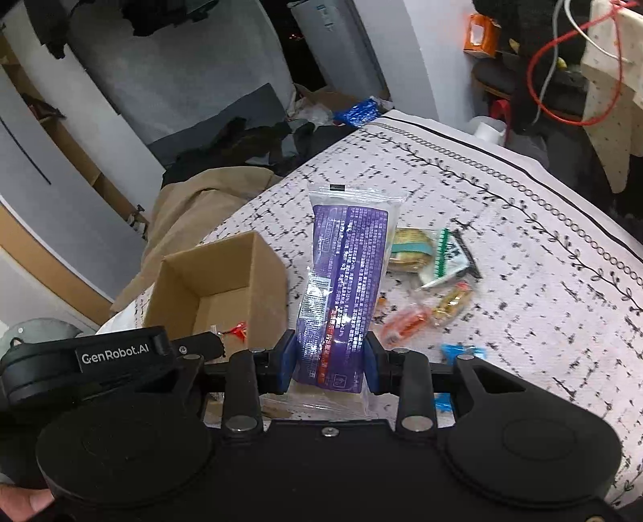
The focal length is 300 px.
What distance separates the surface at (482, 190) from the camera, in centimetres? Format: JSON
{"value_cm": 34.4}
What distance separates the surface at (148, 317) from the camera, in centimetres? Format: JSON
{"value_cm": 31.4}
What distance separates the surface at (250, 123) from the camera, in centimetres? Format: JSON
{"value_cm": 169.5}
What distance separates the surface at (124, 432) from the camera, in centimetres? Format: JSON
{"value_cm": 4.4}
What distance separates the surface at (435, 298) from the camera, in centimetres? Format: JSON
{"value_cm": 29.6}
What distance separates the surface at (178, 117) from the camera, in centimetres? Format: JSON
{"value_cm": 154.9}
